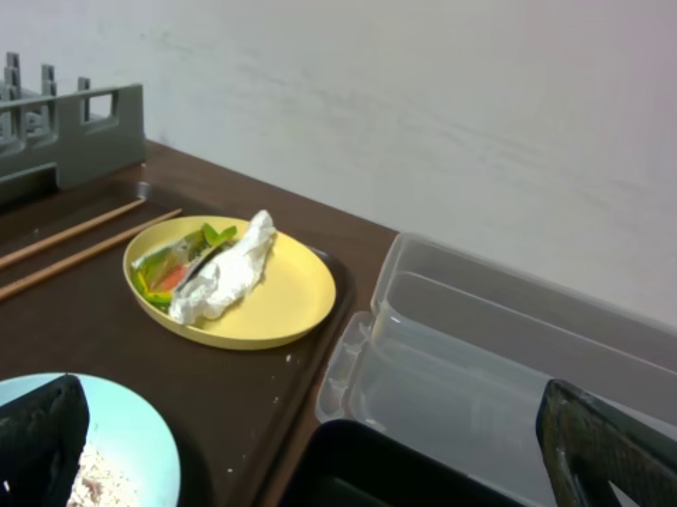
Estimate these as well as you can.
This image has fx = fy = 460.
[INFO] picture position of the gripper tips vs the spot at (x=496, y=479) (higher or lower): higher
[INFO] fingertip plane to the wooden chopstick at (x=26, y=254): 0.27 metres
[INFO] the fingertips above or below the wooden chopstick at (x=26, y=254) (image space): below
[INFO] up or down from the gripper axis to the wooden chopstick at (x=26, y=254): down
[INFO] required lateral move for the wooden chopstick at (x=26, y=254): left
